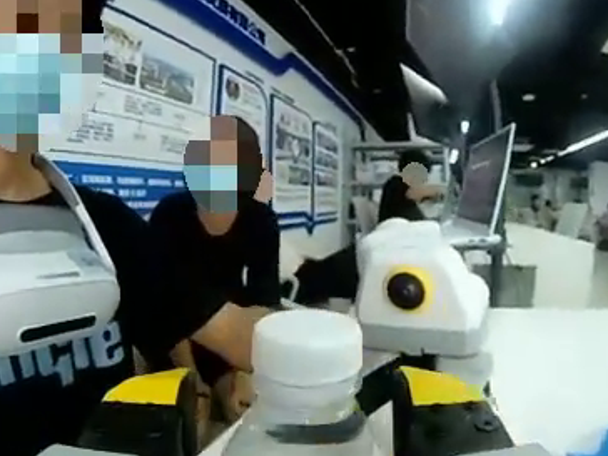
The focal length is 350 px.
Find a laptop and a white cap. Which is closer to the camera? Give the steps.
Laptop: at (473, 226), depth: about 75.9 cm
White cap: at (306, 348), depth: about 9.2 cm
Compare the depths: 9.2 < 75.9
Closer to the camera: white cap
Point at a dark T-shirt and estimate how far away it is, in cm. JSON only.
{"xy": [231, 264], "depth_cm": 76.1}
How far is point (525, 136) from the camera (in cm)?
443.1
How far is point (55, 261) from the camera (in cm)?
24.8
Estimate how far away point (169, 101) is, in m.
1.784
